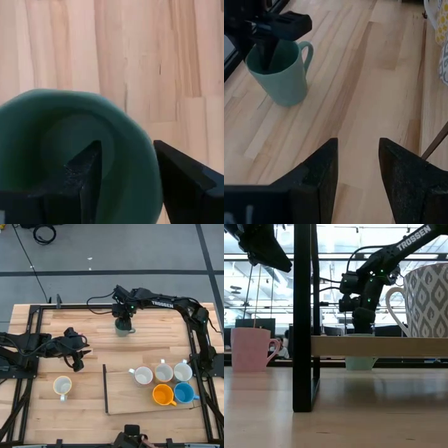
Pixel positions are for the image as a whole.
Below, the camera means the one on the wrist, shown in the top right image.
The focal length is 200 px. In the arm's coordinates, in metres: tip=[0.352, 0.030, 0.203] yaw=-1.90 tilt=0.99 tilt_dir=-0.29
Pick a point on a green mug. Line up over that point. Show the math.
Green mug: at (283, 74)
Going straight down, the gripper lands at: (360, 217)
Offset right in the image ≈ -0.106 m
Offset up in the image ≈ 0.176 m
Image right, in the arm's axes = (cos(yaw), sin(yaw)) = (cos(-1.90), sin(-1.90)) = (-0.323, -0.946)
Image up, in the arm's axes = (-sin(yaw), cos(yaw)) = (0.946, -0.323)
Move = offset right * image right + offset up * image up = -0.106 * (-0.323, -0.946) + 0.176 * (0.946, -0.323) = (0.201, 0.043) m
New position = tip + move = (0.352, 0.030) + (0.201, 0.043) = (0.553, 0.073) m
Length of the move = sqrt(0.201^2 + 0.043^2) = 0.206 m
Lined up to begin with (within 0.02 m)? 0.206 >= 0.02, so no
